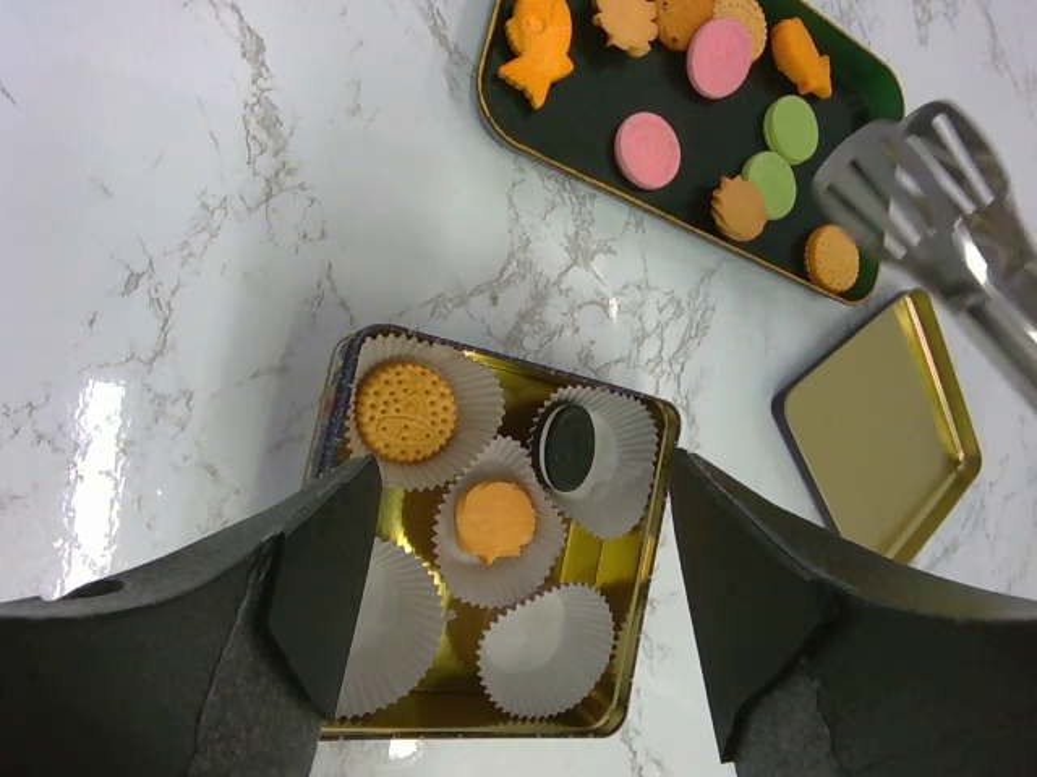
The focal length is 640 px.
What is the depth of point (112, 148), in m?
0.26
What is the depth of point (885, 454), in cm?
48.5
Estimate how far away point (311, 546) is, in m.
0.10
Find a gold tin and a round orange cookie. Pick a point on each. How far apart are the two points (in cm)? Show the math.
Gold tin: at (877, 424), depth ≈ 48.1 cm
Round orange cookie: at (495, 518), depth ≈ 31.7 cm
Difference in the image plane ≈ 28.6 cm
Depth difference = 48.1 - 31.7 = 16.4 cm
Straight-line distance = sqrt(difference in the image plane^2 + depth difference^2) = sqrt(28.6^2 + 16.4^2) = 33.0 cm
